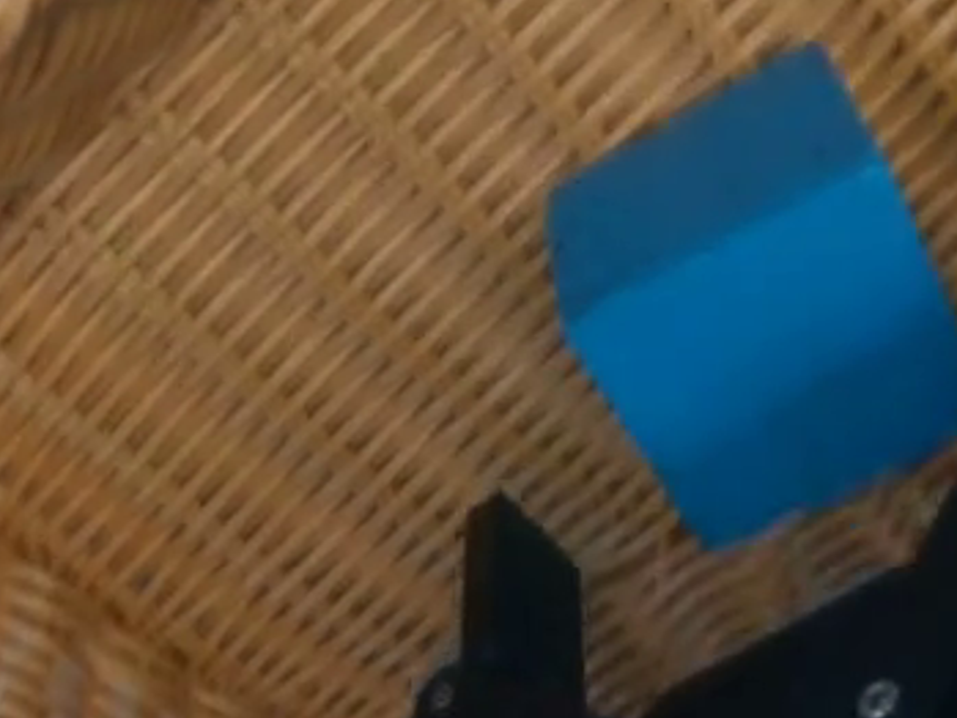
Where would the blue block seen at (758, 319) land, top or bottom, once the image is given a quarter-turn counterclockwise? top
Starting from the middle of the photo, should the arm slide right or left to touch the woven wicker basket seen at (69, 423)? left
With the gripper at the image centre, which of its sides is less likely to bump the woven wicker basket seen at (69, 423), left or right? right
